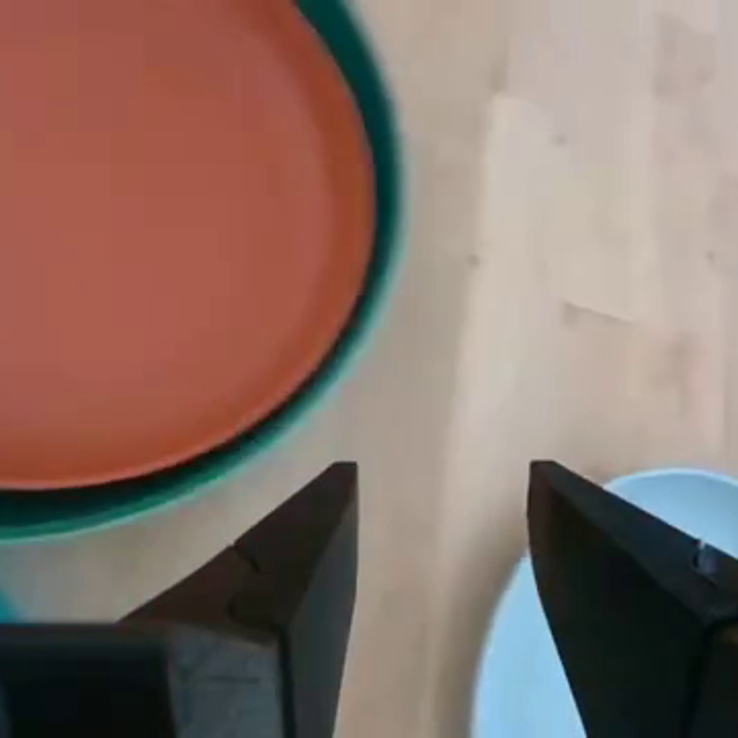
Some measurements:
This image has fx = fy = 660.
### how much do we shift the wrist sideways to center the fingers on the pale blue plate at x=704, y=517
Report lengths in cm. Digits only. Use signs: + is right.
+13.1

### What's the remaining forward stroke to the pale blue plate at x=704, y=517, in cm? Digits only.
15.0

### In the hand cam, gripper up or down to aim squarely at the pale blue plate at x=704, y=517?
down

